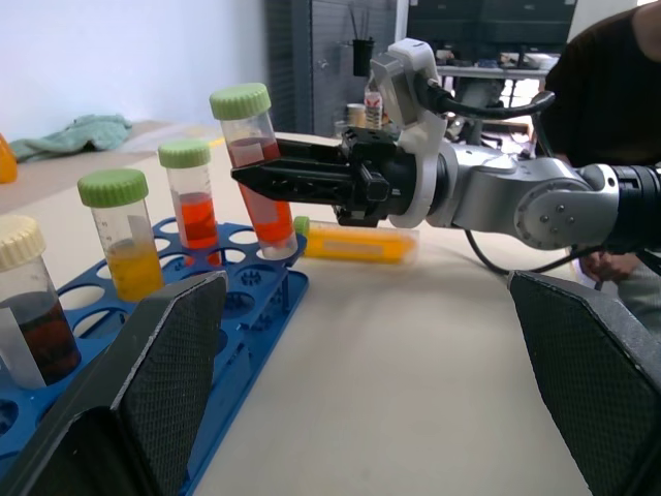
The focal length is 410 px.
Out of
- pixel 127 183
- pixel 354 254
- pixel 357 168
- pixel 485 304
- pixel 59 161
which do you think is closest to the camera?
pixel 127 183

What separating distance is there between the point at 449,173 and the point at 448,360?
0.407 feet

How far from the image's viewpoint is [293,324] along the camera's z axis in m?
0.293

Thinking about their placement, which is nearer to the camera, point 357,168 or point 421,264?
point 357,168

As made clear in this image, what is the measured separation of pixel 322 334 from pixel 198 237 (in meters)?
0.115

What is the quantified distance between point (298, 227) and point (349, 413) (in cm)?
19.0

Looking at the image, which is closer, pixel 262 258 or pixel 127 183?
pixel 127 183

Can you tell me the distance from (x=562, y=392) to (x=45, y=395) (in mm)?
207

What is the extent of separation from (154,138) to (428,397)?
0.700 m

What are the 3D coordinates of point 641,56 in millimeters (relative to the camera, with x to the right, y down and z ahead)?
(640, -398, 834)

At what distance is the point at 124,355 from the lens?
0.062 meters

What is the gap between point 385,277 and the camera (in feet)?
1.148

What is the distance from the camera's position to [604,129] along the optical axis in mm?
912

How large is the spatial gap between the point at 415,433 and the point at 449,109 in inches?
7.00

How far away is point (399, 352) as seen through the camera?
0.268 m

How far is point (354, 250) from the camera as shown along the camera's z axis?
37.3 cm

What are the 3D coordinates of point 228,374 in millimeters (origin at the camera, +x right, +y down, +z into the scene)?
(-53, 64, 209)

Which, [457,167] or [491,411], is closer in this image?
[491,411]

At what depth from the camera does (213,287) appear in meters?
0.092

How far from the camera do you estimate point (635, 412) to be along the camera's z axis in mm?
60

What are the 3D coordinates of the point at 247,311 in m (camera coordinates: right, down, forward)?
(-0.050, 0.037, 0.246)

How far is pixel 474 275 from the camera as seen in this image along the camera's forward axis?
0.354 meters

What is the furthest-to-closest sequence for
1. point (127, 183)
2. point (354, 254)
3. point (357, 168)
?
point (354, 254) → point (357, 168) → point (127, 183)
